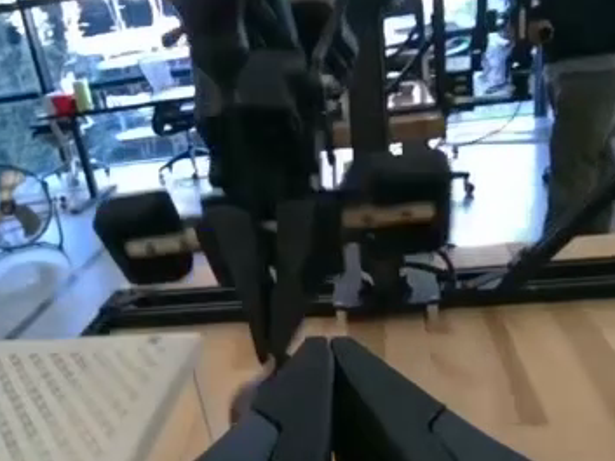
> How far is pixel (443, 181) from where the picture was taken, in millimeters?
283
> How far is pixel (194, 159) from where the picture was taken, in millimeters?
4643
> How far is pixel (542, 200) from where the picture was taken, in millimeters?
3232
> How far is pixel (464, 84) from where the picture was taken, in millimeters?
2238
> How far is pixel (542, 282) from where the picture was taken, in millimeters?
703
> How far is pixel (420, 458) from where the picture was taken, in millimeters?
61
